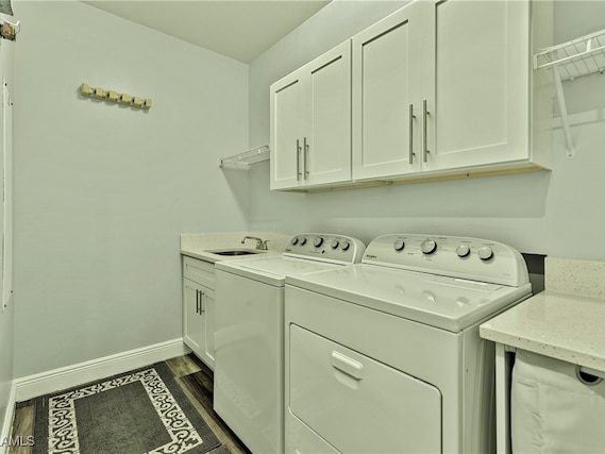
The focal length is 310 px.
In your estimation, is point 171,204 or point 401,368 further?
point 171,204

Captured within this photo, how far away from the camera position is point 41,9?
79.5 inches

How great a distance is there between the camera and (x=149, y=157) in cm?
247

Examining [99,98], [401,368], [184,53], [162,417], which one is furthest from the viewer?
[184,53]

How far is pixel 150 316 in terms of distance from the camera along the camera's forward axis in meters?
2.49

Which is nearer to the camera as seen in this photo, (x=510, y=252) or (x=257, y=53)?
(x=510, y=252)

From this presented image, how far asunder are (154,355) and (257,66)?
2.72 metres

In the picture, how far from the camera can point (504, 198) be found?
1355 millimetres

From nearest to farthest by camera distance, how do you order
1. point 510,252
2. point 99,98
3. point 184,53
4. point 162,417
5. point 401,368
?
1. point 401,368
2. point 510,252
3. point 162,417
4. point 99,98
5. point 184,53

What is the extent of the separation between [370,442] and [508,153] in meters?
1.09

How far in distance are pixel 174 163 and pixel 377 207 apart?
68.8 inches

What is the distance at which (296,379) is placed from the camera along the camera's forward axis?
50.5 inches

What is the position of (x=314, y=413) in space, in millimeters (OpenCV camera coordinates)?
(46, 730, 1204)

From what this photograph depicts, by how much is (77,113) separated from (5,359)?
62.8 inches

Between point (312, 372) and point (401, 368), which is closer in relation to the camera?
point (401, 368)

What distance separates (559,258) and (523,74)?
695mm

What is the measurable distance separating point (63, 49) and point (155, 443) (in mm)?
2558

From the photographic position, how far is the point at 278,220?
268 cm

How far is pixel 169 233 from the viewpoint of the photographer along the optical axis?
2572 millimetres

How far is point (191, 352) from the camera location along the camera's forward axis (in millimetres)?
2651

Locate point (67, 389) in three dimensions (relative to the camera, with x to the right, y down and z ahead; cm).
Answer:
(-162, 112, 211)

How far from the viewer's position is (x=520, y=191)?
1311 mm

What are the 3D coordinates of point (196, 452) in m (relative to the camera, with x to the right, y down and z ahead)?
(-0.54, 1.15, 1.56)
